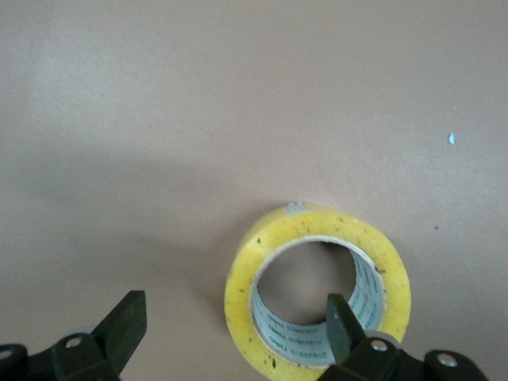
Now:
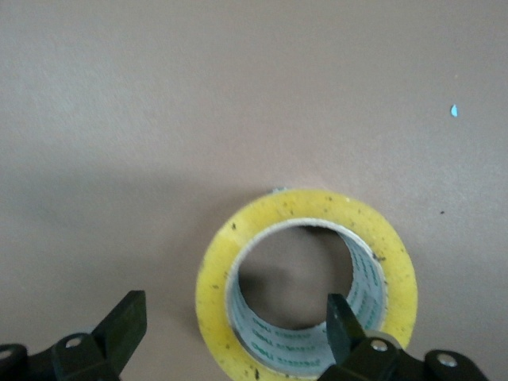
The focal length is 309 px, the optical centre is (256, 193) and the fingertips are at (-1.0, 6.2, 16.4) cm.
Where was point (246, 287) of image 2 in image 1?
[265, 288]
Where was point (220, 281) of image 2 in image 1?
[245, 286]
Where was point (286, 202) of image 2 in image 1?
[303, 222]
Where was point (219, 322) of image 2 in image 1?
[243, 320]
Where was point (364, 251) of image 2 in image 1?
[368, 264]
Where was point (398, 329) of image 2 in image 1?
[393, 330]
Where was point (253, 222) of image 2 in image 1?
[275, 237]
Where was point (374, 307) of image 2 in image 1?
[373, 310]
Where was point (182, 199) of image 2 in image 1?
[207, 209]
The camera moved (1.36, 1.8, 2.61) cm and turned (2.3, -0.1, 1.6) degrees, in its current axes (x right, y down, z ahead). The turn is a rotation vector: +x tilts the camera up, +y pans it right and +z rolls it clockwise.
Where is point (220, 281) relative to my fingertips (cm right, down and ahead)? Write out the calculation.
Same point in image 1: (245, 286)
Lens distortion: small
Corrected for the turn = (245, 286) rotated by (-2.3, 0.1, -1.6) degrees = (248, 300)
Parallax in x = 248 - 220 = 28 px
Pixels from centre = 248 - 256 = -8 px
Depth = (focal length * move right - pixels from centre * move ahead) / parallax = (309 * 1.36 - (-8) * 2.61) / 28 = (420.24 - (-20.88)) / 28 = 441.12 / 28 = 15.8 cm
Right of the camera = (x - centre x) * depth / focal length = (220 - 256) * 15.8 / 309 = -1.8 cm
Down from the camera = (y - centre y) * depth / focal length = (281 - 193) * 15.8 / 309 = 4.5 cm
Offset = (right, down, depth) - fingertips = (-1.8, 4.5, 15.8) - (-1.0, 6.2, 16.4) = (-0.8, -1.7, -0.6) cm
Would the fingertips close on that exact spot? maybe
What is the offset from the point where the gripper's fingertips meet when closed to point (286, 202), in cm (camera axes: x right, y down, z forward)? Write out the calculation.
Same point in image 1: (303, 222)
Lens distortion: small
Corrected for the turn = (303, 222) rotated by (-2.3, 0.1, -1.6) degrees = (305, 233)
Parallax in y = 233 - 202 = 31 px
Pixels from centre = 233 - 193 = 40 px
Depth = (focal length * move down - pixels from centre * move ahead) / parallax = (309 * 1.8 - 40 * 2.61) / 31 = (556.2 - 104.4) / 31 = 451.8 / 31 = 14.6 cm
Right of the camera = (x - centre x) * depth / focal length = (286 - 256) * 14.6 / 309 = 1.4 cm
Down from the camera = (y - centre y) * depth / focal length = (202 - 193) * 14.6 / 309 = 0.4 cm
Offset = (right, down, depth) - fingertips = (1.4, 0.4, 14.6) - (-1.0, 6.2, 16.4) = (2.4, -5.8, -1.8) cm
Would the fingertips close on that exact spot? no
